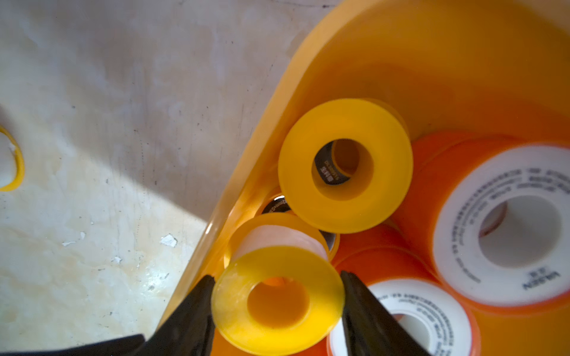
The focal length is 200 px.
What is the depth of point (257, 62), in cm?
12.6
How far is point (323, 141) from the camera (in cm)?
9.0
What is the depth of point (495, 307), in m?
0.09
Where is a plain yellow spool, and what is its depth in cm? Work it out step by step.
Location: (345, 208)
Edge pixels: (278, 165), (412, 165)
Size in pixels = 412 − 278 = 134 px
Physical size ≈ 6.0 cm
Distance = focal length × physical size ÷ size in pixels = 200 × 6.0 ÷ 134 = 9.0 cm
